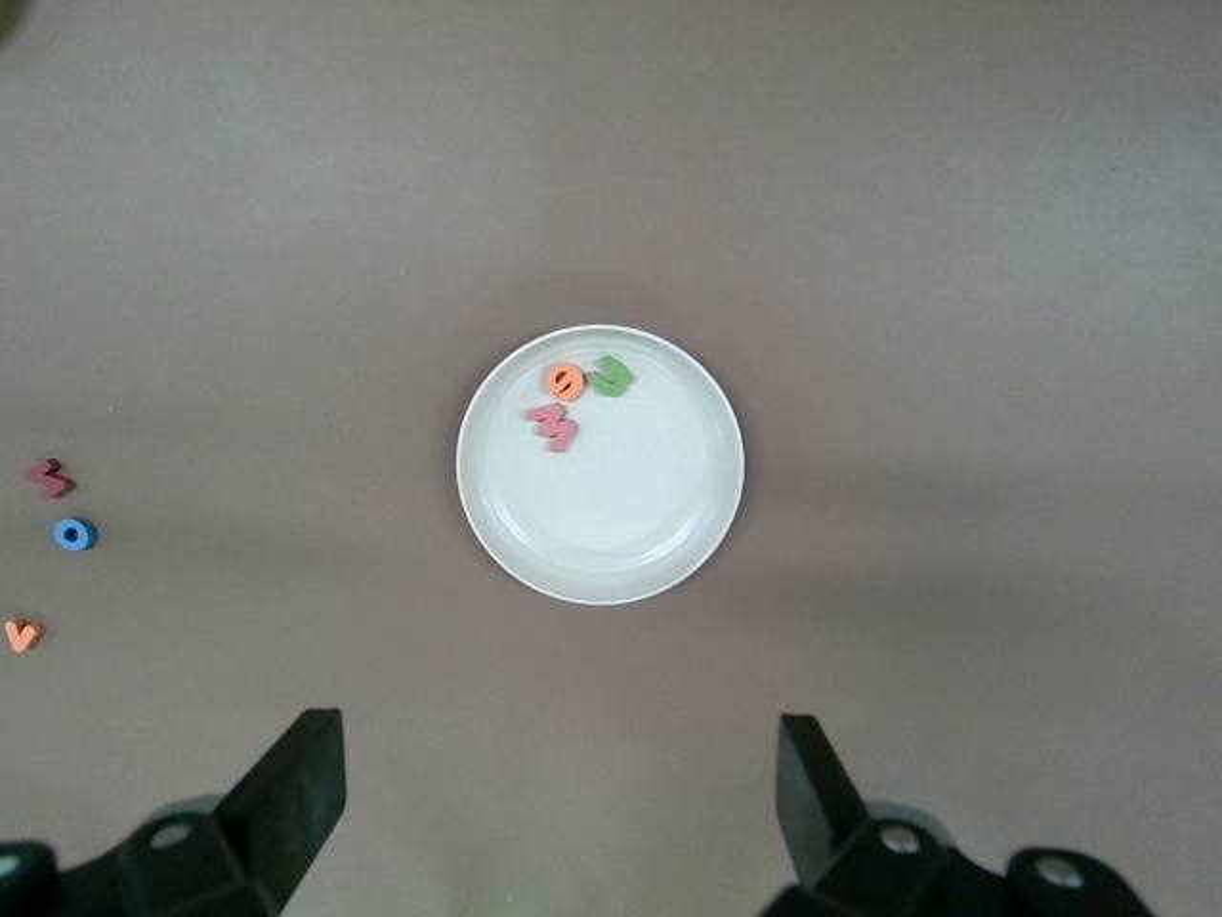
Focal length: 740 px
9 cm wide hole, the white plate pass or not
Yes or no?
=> no
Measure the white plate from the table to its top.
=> approx. 1.9 cm
